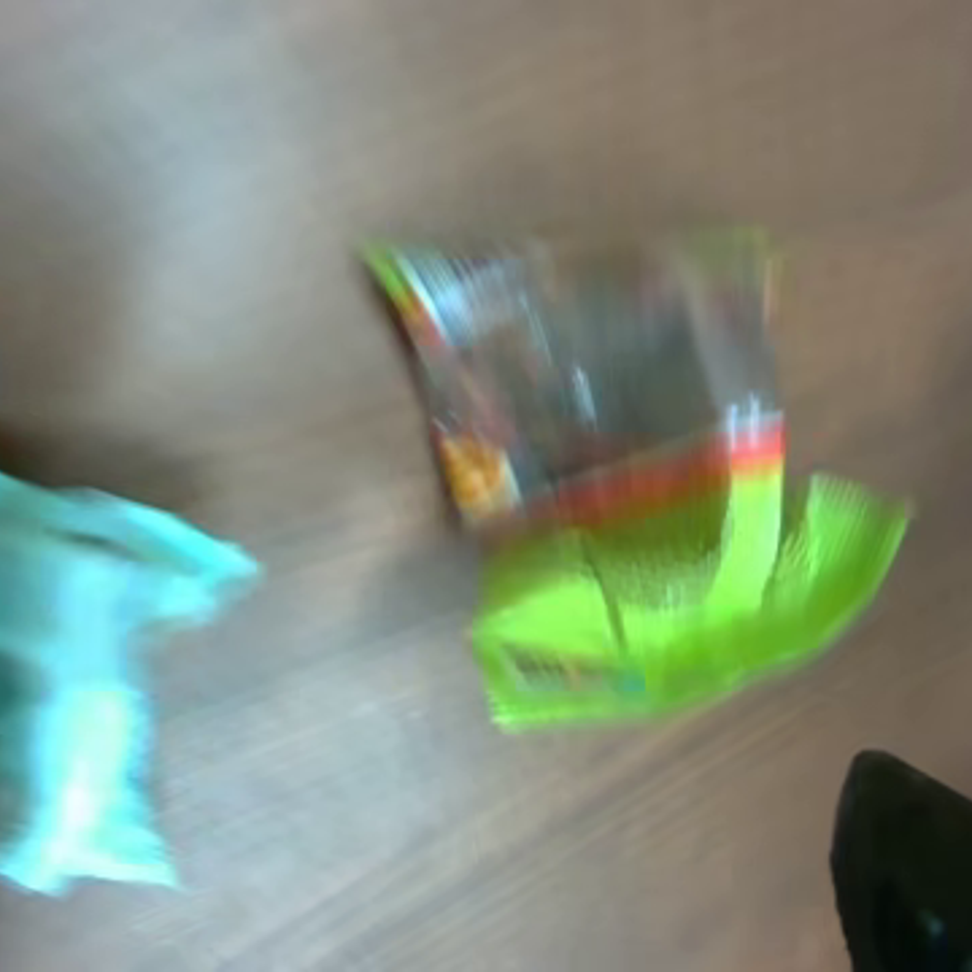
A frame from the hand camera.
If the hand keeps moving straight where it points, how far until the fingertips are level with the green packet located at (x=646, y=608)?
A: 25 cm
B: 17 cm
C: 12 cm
C

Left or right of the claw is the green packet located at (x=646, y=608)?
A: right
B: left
A

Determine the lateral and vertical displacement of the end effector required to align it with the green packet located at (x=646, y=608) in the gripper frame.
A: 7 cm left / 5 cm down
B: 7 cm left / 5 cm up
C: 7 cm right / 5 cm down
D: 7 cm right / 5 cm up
C

